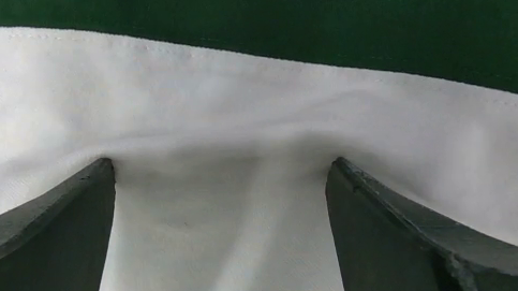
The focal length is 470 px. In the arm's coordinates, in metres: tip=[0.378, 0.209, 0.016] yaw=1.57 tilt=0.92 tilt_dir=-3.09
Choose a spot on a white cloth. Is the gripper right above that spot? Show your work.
White cloth: at (202, 93)
Going straight down, the gripper lands at: (221, 166)
Offset right in the image ≈ -0.006 m
Offset up in the image ≈ 0.024 m
Image right, in the arm's axes = (cos(yaw), sin(yaw)) = (cos(1.57), sin(1.57)) = (0.001, 1.000)
Image up, in the arm's axes = (-sin(yaw), cos(yaw)) = (-1.000, 0.001)
Move = offset right × image right + offset up × image up = -0.006 × (0.001, 1.000) + 0.024 × (-1.000, 0.001) = (-0.024, -0.006) m
Target = tip + move = (0.378, 0.209) + (-0.024, -0.006) = (0.354, 0.203) m
Distance to move = √((-0.024)² + (-0.006)²) = 0.025 m
Lined up (within 0.02 m)? 0.025 ≥ 0.02, so no
